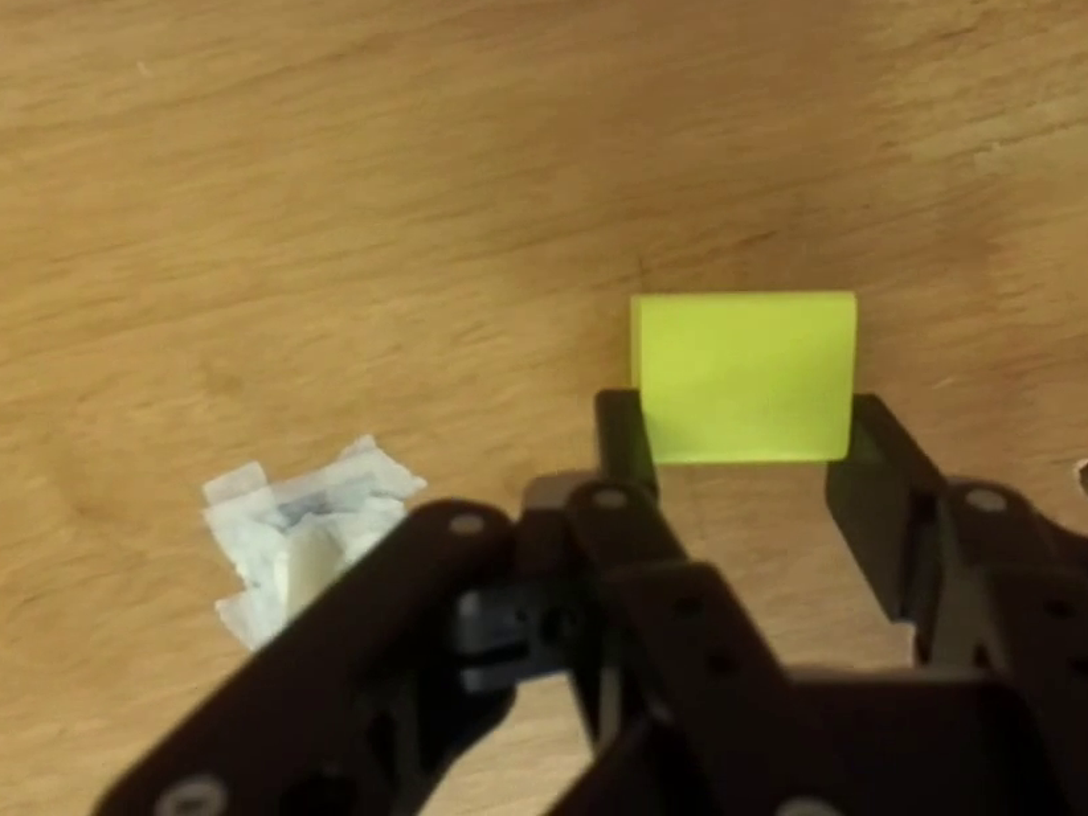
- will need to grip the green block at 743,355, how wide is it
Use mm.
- 36 mm
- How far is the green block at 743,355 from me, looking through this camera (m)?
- 0.159 m
